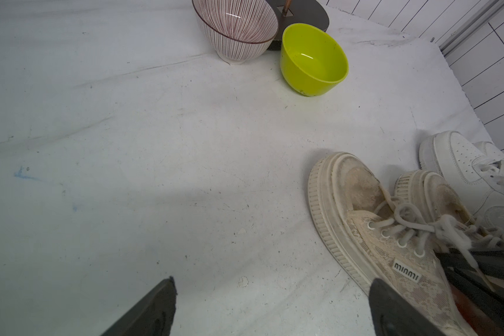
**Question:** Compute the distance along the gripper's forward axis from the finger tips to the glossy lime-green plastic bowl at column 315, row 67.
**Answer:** Approximately 32.5 centimetres.

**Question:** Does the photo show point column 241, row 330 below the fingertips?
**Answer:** Yes.

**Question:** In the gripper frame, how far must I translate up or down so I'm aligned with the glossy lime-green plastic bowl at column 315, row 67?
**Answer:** Go 9.1 centimetres up.

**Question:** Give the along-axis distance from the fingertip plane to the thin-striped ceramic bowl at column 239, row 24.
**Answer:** Looks like 30.5 centimetres.

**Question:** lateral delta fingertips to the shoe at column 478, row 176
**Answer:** Approximately 32.8 centimetres right.

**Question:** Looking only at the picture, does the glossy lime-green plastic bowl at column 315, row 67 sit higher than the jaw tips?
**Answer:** Yes.

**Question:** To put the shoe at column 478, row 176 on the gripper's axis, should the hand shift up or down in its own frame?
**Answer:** You'd move down.

